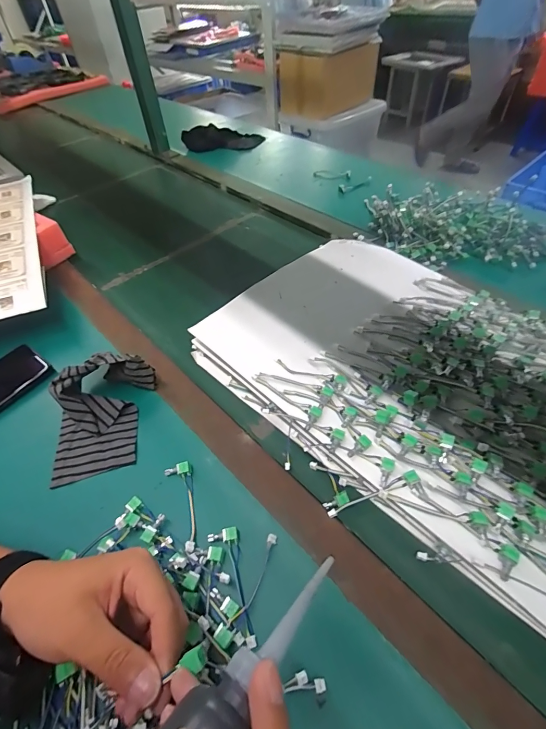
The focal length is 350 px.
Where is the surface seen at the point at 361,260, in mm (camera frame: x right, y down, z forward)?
(147, -172, 589)

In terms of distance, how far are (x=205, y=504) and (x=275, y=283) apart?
0.327m

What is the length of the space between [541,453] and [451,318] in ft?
0.630

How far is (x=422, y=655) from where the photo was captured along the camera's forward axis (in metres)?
0.283

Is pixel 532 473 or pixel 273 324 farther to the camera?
pixel 273 324

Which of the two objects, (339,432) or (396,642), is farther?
(339,432)

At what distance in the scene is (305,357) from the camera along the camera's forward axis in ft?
1.450

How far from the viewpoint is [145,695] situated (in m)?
0.205

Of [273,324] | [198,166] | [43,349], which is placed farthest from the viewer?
[198,166]

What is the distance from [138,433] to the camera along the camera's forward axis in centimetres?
42.6

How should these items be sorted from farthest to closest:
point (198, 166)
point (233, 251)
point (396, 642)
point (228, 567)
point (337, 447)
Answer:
1. point (198, 166)
2. point (233, 251)
3. point (337, 447)
4. point (228, 567)
5. point (396, 642)

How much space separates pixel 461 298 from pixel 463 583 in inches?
14.27

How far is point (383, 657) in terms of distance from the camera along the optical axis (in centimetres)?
28.0

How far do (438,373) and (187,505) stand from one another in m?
0.321

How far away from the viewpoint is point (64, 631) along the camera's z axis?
0.715 ft

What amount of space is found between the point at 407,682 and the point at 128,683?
0.207m

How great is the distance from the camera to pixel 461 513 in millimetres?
329

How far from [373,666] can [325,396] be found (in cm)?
23.8

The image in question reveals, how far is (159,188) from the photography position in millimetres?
972

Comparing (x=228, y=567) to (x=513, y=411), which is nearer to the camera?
(x=228, y=567)

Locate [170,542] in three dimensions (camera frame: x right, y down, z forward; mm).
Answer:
(-99, 172, 341)

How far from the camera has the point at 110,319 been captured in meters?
0.553

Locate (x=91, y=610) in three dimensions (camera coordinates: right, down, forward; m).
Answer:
(-0.115, 0.156, 0.224)
